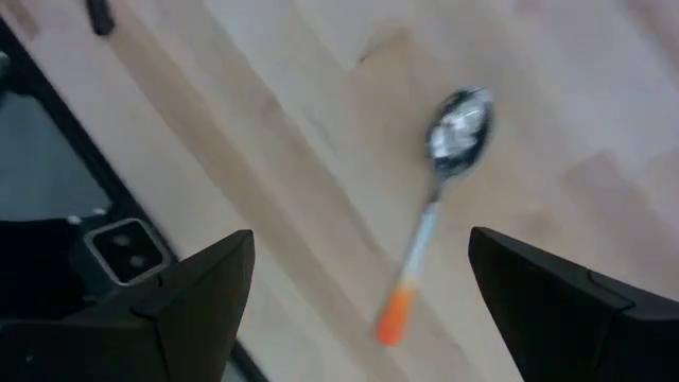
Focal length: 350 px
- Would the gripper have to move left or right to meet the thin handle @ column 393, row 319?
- Right
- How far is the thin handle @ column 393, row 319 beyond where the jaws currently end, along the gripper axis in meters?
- 0.09 metres
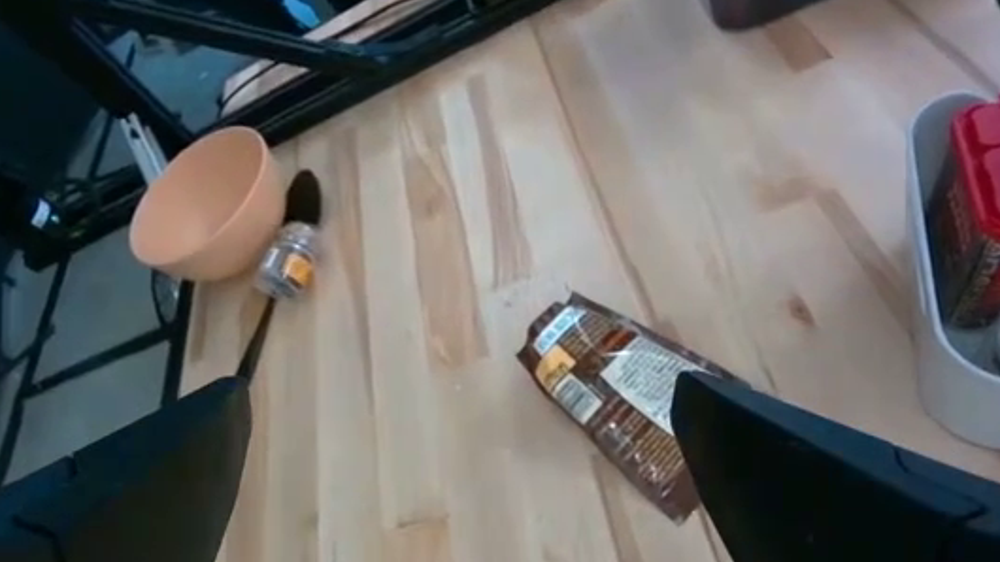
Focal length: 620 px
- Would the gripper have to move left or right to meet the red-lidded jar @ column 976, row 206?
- Right
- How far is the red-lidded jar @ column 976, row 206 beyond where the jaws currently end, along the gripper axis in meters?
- 0.13 metres
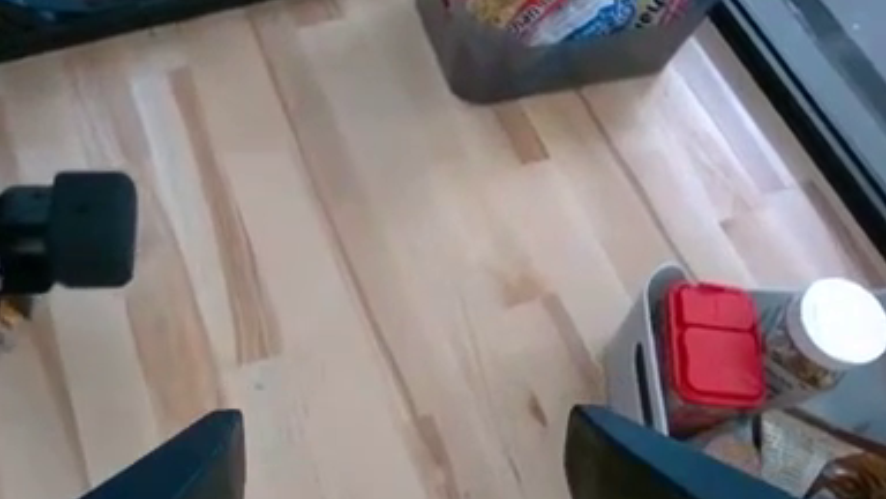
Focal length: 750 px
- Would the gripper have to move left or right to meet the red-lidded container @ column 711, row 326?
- Right
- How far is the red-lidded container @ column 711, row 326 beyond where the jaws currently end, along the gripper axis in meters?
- 0.27 metres
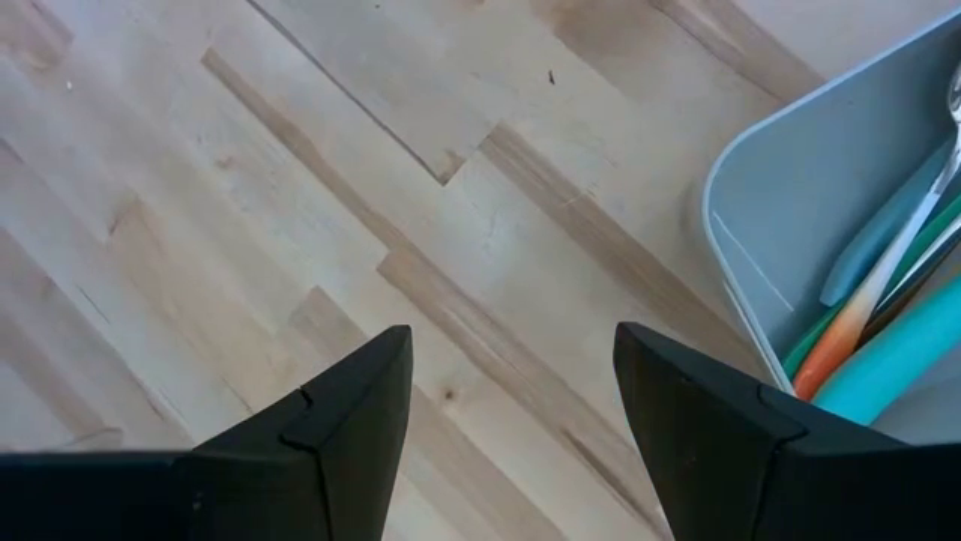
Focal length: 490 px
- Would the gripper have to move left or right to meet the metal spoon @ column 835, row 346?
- Right
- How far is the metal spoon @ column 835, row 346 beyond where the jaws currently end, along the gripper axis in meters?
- 0.07 metres
